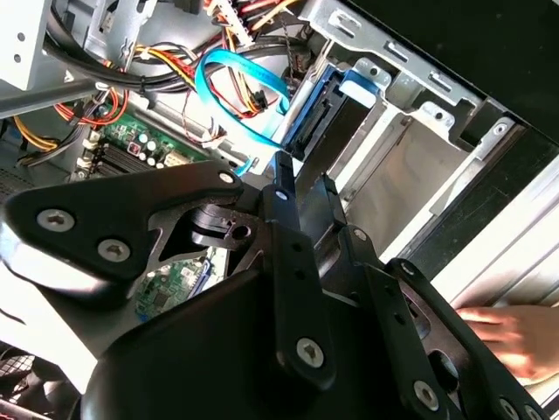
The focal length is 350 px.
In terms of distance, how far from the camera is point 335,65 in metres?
0.157

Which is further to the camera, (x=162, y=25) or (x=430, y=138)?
(x=162, y=25)

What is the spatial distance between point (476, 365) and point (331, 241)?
0.057 meters

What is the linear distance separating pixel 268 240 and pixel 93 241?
0.043 meters

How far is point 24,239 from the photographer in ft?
0.207

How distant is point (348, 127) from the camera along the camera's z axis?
0.165 metres

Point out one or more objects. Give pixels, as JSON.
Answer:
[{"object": "glossy blue flat cable", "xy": [203, 80]}]

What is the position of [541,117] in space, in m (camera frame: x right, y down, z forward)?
(0.105, -0.036, 0.136)

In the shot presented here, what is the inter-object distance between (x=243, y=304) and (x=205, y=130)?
0.853 feet

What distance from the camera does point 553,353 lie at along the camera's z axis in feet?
1.099

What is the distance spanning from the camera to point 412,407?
0.064 metres

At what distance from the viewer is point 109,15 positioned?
23.7 centimetres

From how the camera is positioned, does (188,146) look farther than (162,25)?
Yes

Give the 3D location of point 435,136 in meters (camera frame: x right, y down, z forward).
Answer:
(0.102, -0.047, 0.223)

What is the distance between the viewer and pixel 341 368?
7.2 centimetres

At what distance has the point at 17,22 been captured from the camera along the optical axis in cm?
14.7

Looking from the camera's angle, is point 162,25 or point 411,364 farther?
point 162,25

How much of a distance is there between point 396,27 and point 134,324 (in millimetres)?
129
